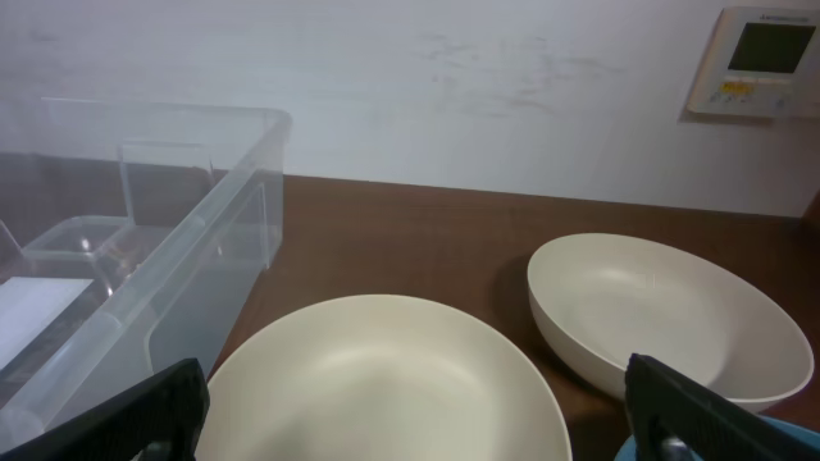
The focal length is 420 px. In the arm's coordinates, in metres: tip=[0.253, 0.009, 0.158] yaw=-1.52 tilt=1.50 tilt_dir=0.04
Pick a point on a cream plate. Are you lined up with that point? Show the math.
Cream plate: at (385, 384)
Where the gripper would land if lowered vertically: below the image
Gap right in the image ≈ -0.006 m
Gap up in the image ≈ 0.145 m
Image right, in the arm's axes = (cos(yaw), sin(yaw)) = (cos(-1.52), sin(-1.52)) = (0.051, -0.999)
Image up, in the arm's axes = (-sin(yaw), cos(yaw)) = (0.999, 0.051)
Move = gap right * image right + gap up * image up = -0.006 * (0.051, -0.999) + 0.145 * (0.999, 0.051) = (0.145, 0.013) m
Target = tip + move = (0.253, 0.009) + (0.145, 0.013) = (0.398, 0.022) m
Length of the move = sqrt(0.145^2 + 0.013^2) = 0.146 m
Lined up (within 0.02 m)? 0.146 >= 0.02, so no
